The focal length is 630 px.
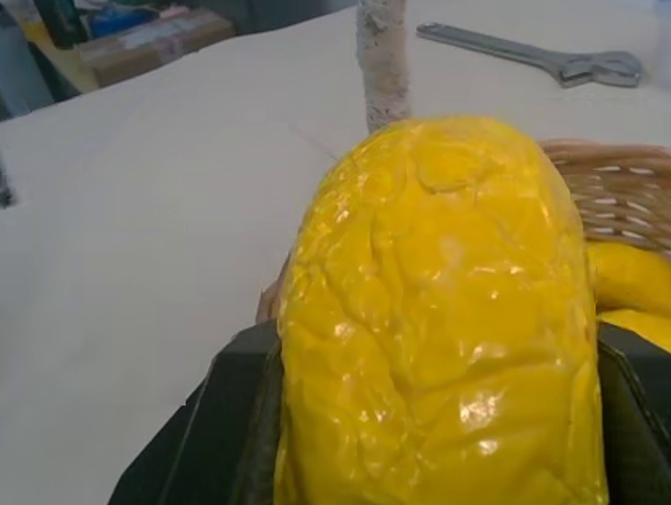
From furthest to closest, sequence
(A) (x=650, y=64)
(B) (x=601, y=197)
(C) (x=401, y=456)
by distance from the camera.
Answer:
(A) (x=650, y=64), (B) (x=601, y=197), (C) (x=401, y=456)

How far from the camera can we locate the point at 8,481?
0.287 meters

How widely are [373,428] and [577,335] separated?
2.6 cm

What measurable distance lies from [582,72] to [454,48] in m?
0.140

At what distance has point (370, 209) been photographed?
8.2cm

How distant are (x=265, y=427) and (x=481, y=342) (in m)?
0.026

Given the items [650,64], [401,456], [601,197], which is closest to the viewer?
[401,456]

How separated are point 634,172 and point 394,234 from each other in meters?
0.214

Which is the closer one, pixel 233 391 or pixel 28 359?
pixel 233 391

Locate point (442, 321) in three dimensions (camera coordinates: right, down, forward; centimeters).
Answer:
(1.2, 0.8, 7.0)

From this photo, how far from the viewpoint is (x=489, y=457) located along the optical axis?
0.206 feet

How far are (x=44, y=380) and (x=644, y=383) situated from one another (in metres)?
0.326

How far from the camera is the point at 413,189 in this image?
3.21 inches

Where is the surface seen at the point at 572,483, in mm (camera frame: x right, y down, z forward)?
(25, 24, 64)

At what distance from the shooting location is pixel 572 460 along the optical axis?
65 millimetres

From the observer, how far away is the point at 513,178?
0.082m

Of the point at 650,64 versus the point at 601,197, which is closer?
the point at 601,197

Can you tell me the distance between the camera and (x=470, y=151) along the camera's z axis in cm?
8.6

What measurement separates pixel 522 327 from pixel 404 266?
1.5 cm

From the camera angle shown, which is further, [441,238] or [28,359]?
[28,359]

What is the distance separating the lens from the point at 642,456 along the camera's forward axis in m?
0.063

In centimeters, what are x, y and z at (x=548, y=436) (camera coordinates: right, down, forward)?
(2.2, 1.9, 6.5)

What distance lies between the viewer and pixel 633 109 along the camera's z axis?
46.3cm
